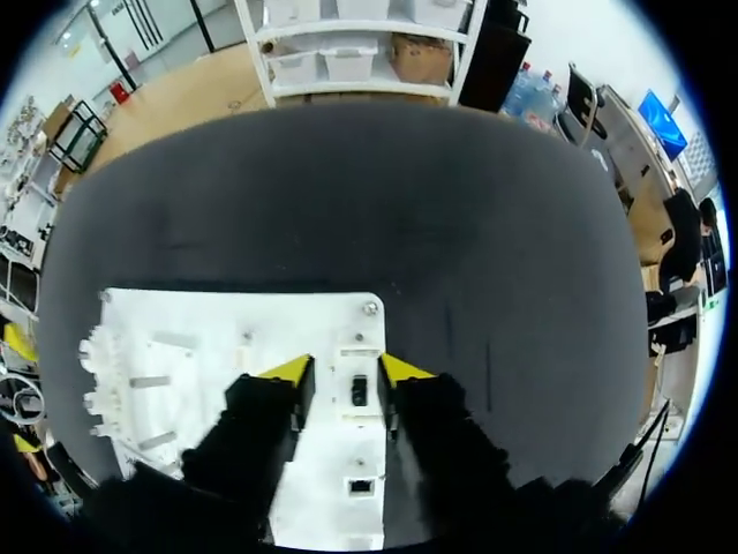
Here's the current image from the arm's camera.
Checking the white socket block at (x=346, y=406) against the surface at (x=528, y=184), the one with less depth is the white socket block at (x=346, y=406).
The depth of the surface at (x=501, y=297) is seventeen centimetres.
When the surface at (x=407, y=82) and the surface at (x=379, y=215) are compared by distance to the camera, the closer is the surface at (x=379, y=215).
The photo places the surface at (x=525, y=424) at a depth of thirteen centimetres.
The estimated depth of the surface at (x=524, y=163) from the camera is twenty-one centimetres.
The surface at (x=213, y=85) lies at roughly one hundred twenty-six centimetres from the camera.
The estimated distance from the surface at (x=524, y=163) to the white socket block at (x=346, y=406) is twenty-nine centimetres.
